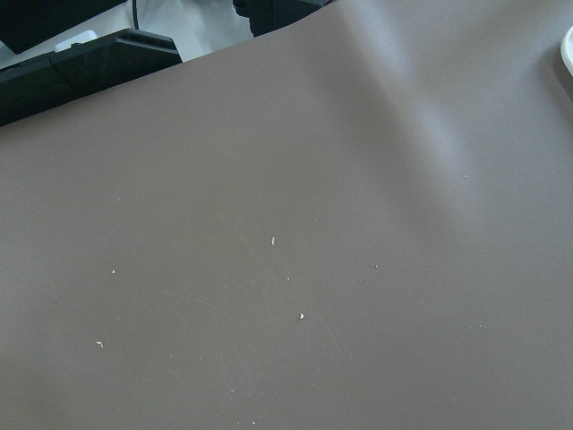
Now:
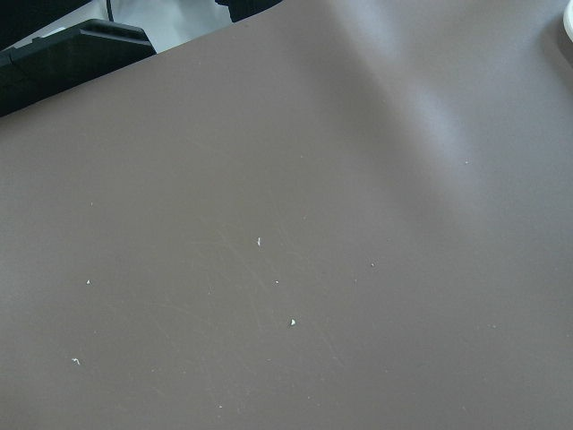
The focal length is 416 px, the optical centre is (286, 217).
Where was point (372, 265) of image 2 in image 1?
[376, 267]
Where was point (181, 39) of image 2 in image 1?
[203, 47]
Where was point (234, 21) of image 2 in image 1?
[254, 33]
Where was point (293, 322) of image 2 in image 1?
[301, 315]
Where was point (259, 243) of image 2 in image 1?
[273, 242]
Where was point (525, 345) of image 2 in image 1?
[513, 346]
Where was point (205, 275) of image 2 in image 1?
[222, 270]
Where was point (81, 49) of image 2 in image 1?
[116, 55]
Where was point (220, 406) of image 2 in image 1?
[232, 390]
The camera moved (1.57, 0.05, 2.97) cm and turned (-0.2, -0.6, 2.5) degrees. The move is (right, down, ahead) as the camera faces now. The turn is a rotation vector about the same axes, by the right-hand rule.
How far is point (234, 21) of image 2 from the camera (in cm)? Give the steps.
Same point in image 1: (254, 33)
Lens distortion: small
With the camera's turn undone = (254, 33) rotated by (0.2, 0.6, -2.5) degrees = (250, 33)
Parallax in x = 250 − 234 = 16 px
Pixels from centre = 250 − 286 = -36 px
Depth = (focal length × move right − pixels from centre × move ahead) / parallax = (416 × 1.57 − (-36) × 2.97) / 16 = (653.12 − (-106.92)) / 16 = 760.04 / 16 = 47.5 cm
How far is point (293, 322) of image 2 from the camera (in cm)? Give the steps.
Same point in image 1: (301, 315)
Lens distortion: small
With the camera's turn undone = (301, 315) rotated by (0.2, 0.6, -2.5) degrees = (310, 313)
Parallax in x = 310 − 293 = 17 px
Pixels from centre = 310 − 286 = 24 px
Depth = (focal length × move right − pixels from centre × move ahead) / parallax = (416 × 1.57 − 24 × 2.97) / 17 = (653.12 − 71.28) / 17 = 581.84 / 17 = 34.2 cm
